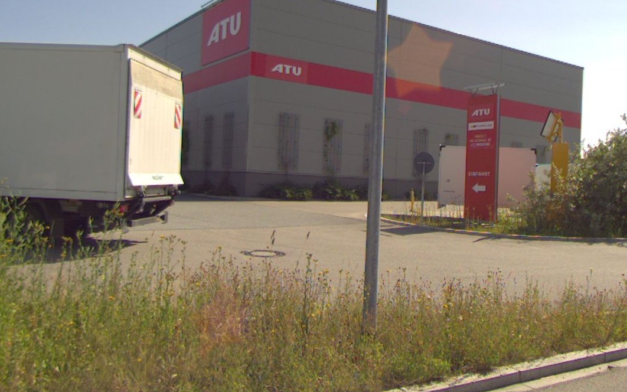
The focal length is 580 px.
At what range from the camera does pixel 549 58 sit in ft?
121

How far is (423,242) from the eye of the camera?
11.8 m

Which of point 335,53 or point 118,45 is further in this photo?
point 335,53

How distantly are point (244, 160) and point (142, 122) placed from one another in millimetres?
16230

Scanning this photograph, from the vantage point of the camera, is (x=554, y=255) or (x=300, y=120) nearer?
(x=554, y=255)

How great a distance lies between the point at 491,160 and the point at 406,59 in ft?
51.1

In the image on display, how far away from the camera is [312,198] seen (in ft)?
82.8

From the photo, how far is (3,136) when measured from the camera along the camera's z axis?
936 cm

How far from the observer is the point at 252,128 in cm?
2576

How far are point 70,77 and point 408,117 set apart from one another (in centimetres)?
2326

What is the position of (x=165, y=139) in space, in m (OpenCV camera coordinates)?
(-2.61, -0.97, 10.46)

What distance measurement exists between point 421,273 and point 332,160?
64.3 ft

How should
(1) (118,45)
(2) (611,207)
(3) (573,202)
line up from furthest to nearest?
(3) (573,202) → (2) (611,207) → (1) (118,45)

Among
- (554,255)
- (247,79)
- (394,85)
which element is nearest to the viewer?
(554,255)

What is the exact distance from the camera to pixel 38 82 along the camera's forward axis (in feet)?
30.3

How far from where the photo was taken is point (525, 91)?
35.7 metres

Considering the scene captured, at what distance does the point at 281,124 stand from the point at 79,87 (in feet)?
57.5

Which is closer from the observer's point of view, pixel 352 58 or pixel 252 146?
pixel 252 146

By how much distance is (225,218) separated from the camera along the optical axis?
49.4ft

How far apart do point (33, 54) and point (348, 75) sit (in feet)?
66.9

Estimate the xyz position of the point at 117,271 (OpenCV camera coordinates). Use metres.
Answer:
(-2.64, 0.99, 8.09)

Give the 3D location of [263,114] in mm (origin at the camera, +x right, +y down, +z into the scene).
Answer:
(-2188, -3493, 26009)

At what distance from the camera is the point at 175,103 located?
35.2 ft
